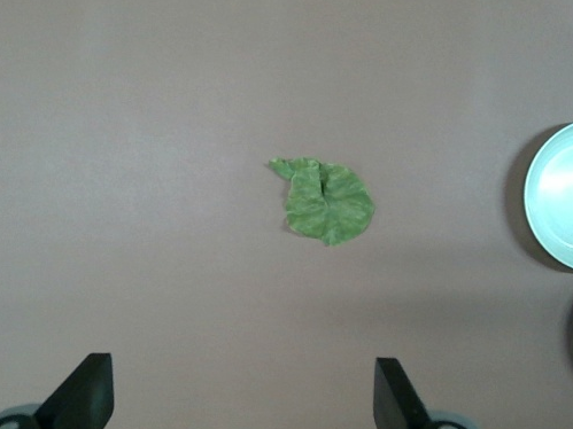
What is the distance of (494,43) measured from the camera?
0.59 m

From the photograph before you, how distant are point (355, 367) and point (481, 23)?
1.592ft

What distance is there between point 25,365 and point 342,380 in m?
0.43

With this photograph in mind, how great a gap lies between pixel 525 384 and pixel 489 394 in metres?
0.05

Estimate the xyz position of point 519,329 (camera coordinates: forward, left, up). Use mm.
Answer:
(596, -308, -153)

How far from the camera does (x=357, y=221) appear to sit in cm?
58.2

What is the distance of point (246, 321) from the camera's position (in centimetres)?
59.3

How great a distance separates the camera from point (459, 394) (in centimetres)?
59.7

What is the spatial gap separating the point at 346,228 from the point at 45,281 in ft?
1.35

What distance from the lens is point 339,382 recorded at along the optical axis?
23.45 inches

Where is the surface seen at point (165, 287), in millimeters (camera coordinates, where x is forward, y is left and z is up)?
(592, 162, -98)

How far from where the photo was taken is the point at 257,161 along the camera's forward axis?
0.59 metres

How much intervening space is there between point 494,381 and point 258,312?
1.068 feet

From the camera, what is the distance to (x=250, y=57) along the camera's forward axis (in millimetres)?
588

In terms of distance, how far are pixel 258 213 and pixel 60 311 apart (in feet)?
0.99

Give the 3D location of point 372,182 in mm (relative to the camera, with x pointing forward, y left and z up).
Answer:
(592, -113, 42)

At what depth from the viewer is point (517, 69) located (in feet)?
1.94

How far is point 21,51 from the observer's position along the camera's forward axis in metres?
0.58
